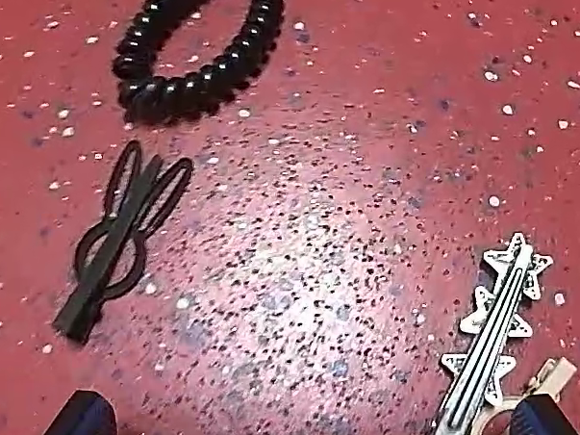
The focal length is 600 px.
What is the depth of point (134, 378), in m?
0.137
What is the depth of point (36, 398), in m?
0.135
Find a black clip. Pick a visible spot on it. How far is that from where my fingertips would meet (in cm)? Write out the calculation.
Where the fingertips would meet: pixel (306, 397), depth ≈ 13.1 cm
Black clip: pixel (139, 196), depth ≈ 15.0 cm
Forward = object depth - fingertip depth = 15.0 - 13.1 = 1.9 cm
Right of the fingertips ≈ -4.3 cm
Down from the fingertips ≈ -4.6 cm
Straight-line distance = √(forward² + right² + down²) = √(1.9² + (-4.3)² + (-4.6)²) = 6.6 cm
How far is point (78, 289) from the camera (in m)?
0.140
